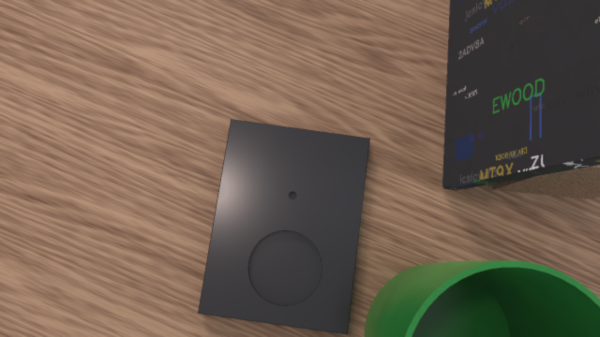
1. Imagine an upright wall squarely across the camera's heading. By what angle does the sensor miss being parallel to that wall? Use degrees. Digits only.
80
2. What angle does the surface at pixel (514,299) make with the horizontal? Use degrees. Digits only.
88
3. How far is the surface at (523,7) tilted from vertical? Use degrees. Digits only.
15
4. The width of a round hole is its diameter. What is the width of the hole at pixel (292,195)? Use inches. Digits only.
0.2
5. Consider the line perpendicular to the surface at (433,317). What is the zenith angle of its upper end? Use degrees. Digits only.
0
